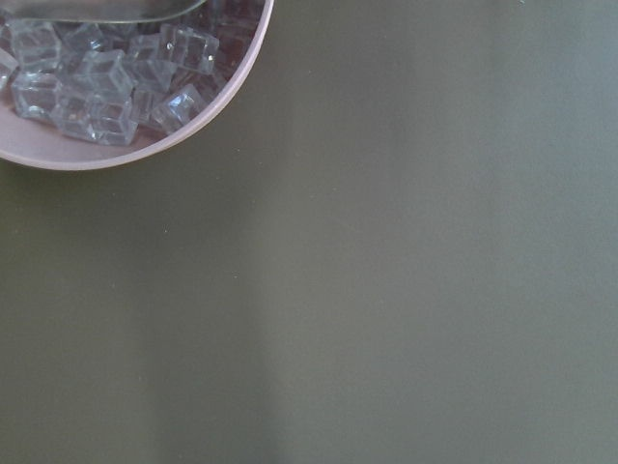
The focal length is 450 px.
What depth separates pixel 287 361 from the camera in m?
0.321

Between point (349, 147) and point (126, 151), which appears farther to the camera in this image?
point (349, 147)

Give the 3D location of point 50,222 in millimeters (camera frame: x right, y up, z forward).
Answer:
(-182, 5, 313)

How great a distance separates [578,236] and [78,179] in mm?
351

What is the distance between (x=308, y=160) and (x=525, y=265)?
16.9 cm

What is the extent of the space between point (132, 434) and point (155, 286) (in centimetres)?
11.2

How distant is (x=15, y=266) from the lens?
12.44 inches

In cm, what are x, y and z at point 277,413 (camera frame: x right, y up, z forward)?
(-2.4, -13.3, 32.4)

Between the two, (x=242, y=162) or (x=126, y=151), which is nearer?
(x=126, y=151)

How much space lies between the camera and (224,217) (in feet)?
1.025

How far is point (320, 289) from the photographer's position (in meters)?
0.316

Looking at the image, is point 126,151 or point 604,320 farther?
point 604,320

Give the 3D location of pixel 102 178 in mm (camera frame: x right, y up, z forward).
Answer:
(-144, 36, 311)

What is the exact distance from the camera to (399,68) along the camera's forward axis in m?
0.303

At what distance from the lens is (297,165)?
309mm

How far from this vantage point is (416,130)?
30.6cm

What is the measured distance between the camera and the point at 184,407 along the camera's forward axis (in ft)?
1.064

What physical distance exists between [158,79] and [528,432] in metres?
0.344

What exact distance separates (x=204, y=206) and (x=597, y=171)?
0.897ft

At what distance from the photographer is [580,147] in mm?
306

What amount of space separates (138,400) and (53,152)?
0.614 ft
